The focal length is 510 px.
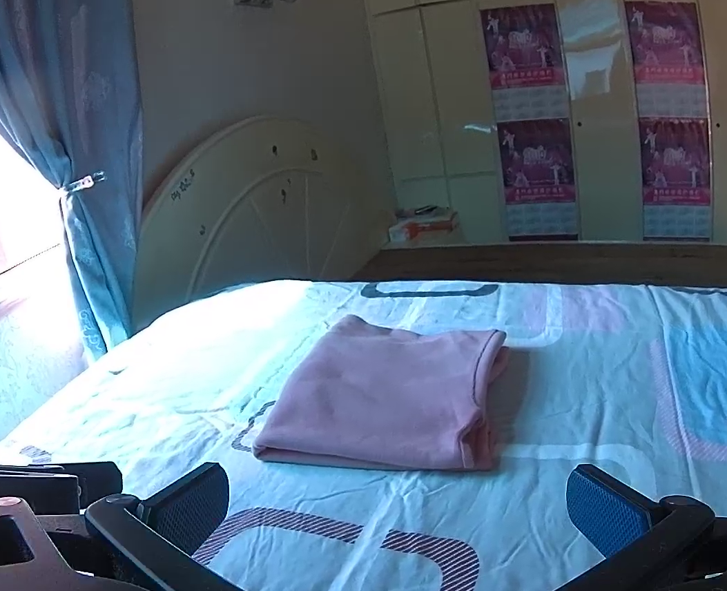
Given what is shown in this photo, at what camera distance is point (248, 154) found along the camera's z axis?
1.608 m

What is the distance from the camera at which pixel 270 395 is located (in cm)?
67.4

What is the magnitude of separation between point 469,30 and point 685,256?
1.597m

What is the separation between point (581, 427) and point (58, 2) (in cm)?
125.1

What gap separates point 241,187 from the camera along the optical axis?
1.581 m

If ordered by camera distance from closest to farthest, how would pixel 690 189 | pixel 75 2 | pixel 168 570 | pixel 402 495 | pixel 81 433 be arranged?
pixel 168 570
pixel 402 495
pixel 81 433
pixel 75 2
pixel 690 189

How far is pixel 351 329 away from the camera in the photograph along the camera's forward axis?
0.722 m

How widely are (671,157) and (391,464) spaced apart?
2585 millimetres

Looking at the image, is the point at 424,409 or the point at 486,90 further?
the point at 486,90

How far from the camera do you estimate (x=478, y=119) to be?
2.639 metres

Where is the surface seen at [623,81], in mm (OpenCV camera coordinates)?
(1317, -1148, 2267)

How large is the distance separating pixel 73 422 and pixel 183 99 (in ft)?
3.517

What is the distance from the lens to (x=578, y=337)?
675 mm

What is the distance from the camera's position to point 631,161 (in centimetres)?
239.8

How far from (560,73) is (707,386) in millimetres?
2358

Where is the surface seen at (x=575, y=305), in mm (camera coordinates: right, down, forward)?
(334, 12, 768)

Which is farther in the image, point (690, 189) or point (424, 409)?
point (690, 189)

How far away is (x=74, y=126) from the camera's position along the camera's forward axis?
930mm

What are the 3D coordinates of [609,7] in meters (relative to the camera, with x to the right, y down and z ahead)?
(1.224, -1.522, 2.138)

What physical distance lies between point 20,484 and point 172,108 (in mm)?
1442

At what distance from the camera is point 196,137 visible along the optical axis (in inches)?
57.48

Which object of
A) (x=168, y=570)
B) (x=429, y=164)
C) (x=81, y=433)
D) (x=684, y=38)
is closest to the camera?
(x=168, y=570)
